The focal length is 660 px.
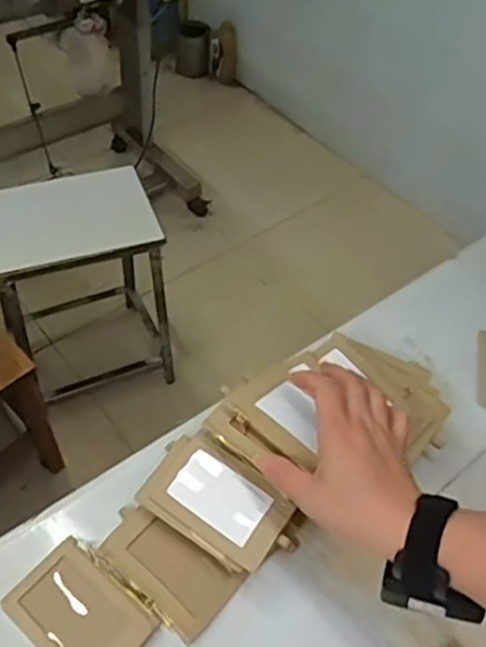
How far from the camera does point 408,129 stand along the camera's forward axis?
1874 millimetres

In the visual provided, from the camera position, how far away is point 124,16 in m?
1.509

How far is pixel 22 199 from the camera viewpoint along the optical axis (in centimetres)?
117.4

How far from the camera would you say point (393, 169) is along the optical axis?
199.3cm

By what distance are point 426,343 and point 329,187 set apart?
4.793 ft

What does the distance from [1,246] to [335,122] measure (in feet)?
4.039

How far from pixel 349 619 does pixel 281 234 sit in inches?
51.21

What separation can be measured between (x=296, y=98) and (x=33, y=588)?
1.755 meters

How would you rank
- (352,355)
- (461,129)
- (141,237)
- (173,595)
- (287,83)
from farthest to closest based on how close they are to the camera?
(287,83), (461,129), (141,237), (352,355), (173,595)

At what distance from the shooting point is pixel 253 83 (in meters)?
2.052

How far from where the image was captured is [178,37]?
6.682 ft

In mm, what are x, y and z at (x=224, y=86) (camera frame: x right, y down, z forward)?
(-60, -779, 2111)

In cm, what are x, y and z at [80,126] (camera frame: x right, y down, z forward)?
(-44.0, -53.4, 173.4)

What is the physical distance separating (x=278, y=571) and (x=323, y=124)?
169.1cm

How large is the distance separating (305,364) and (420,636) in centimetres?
24.2

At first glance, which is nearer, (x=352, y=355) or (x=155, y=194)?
(x=352, y=355)

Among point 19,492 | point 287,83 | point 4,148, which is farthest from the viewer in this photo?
point 287,83

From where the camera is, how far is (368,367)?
63.5 cm

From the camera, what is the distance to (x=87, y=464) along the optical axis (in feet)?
4.640

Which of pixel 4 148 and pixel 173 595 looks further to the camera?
pixel 4 148

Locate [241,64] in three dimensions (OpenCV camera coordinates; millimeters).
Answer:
(-4, -817, 2019)

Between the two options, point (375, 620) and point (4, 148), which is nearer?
point (375, 620)

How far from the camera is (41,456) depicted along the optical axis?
4.536 ft
